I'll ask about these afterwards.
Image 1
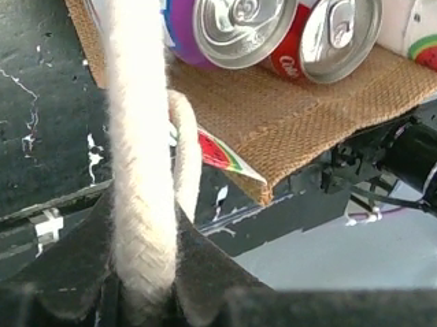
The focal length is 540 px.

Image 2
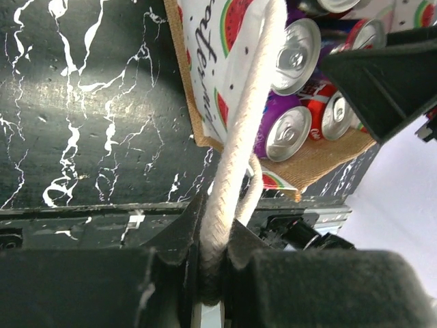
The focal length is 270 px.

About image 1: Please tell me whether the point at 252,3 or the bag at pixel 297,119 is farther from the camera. the bag at pixel 297,119
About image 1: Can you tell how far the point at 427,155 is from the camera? 54.7 centimeters
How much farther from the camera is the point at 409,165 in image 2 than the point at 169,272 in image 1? 59.5 centimeters
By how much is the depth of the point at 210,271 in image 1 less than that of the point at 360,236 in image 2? 68.0 centimeters
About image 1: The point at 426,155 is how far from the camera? 54.8 centimeters
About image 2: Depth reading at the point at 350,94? 19.6 centimeters
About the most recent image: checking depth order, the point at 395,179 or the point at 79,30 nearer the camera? the point at 79,30
